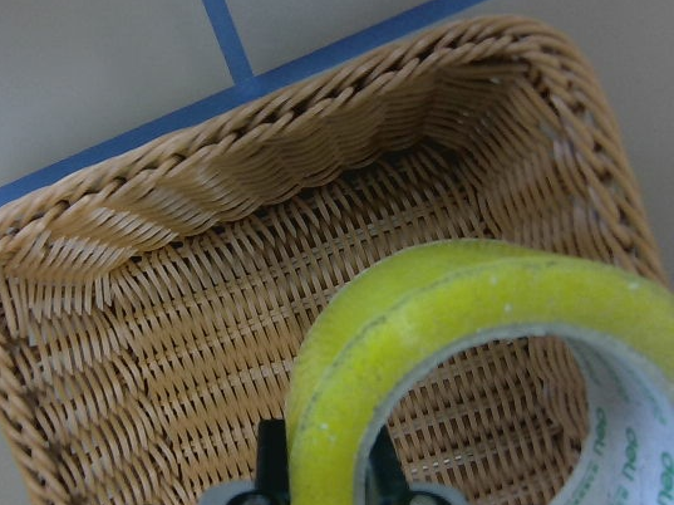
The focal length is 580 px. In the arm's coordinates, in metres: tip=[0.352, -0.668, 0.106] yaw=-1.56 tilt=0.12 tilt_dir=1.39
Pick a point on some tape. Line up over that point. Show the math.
Tape: pixel (436, 300)
Spot straight below the gripper: (320, 458)
Offset right in the image ≈ 0.027 m
Offset up in the image ≈ 0.049 m
Image right, in the arm's axes = (cos(yaw), sin(yaw)) = (cos(-1.56), sin(-1.56)) = (0.011, -1.000)
Image up, in the arm's axes = (-sin(yaw), cos(yaw)) = (1.000, 0.011)
Move = offset right × image right + offset up × image up = 0.027 × (0.011, -1.000) + 0.049 × (1.000, 0.011) = (0.049, -0.026) m
Target = tip + move = (0.352, -0.668) + (0.049, -0.026) = (0.401, -0.694) m
Distance to move = √(0.049² + (-0.026)²) = 0.055 m
Lined up already (within 0.02 m)? 0.055 ≥ 0.02, so no
